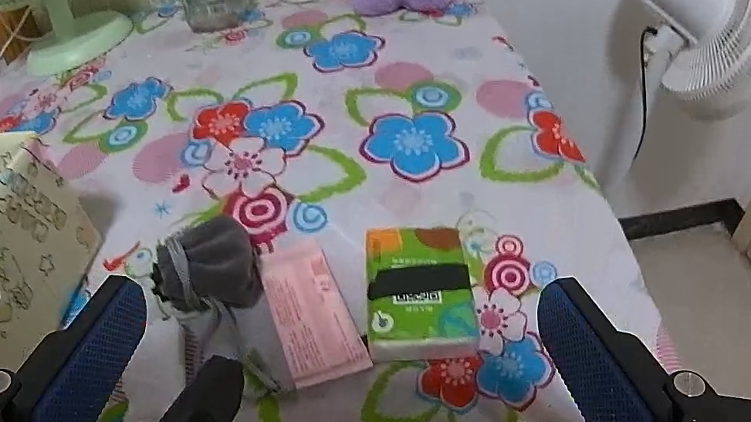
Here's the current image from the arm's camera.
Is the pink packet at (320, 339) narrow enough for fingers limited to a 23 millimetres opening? No.
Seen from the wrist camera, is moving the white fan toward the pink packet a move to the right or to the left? left
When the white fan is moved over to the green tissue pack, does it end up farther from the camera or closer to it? closer
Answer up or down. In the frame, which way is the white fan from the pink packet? up
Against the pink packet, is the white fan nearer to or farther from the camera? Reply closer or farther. farther
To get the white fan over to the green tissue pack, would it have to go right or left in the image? left
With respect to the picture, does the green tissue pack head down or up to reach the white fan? up
